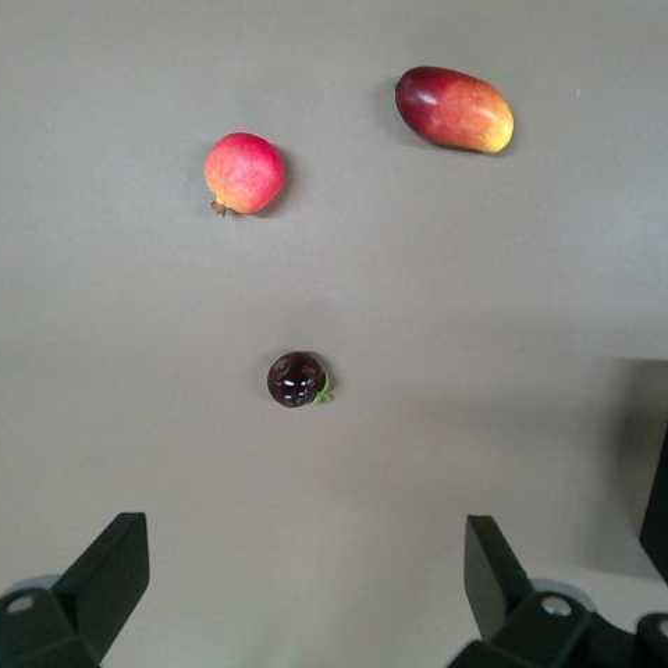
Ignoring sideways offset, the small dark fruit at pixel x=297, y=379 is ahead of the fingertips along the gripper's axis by 405 mm.
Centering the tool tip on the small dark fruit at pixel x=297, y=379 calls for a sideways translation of 35 mm to the left.
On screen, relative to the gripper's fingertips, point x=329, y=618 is lower.
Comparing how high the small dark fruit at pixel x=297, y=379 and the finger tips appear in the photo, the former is higher.
